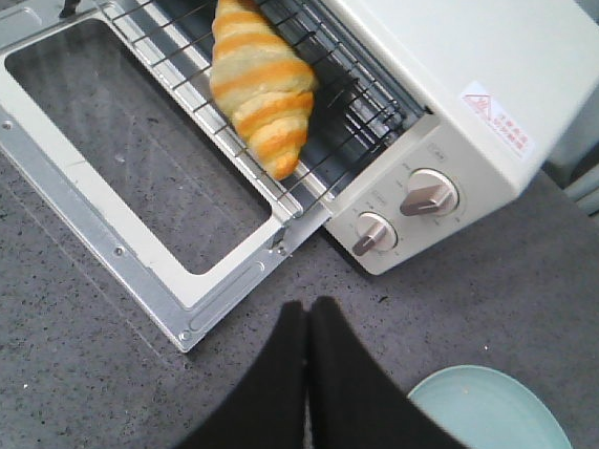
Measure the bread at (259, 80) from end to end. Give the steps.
Actual size: about 12.1 cm
Edge pixels: (214, 19), (304, 141)
Size in pixels = sqrt((304 - 214)^2 + (141 - 19)^2) = 152 px
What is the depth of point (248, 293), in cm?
38.1
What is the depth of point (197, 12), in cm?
46.7
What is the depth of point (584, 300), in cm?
57.0
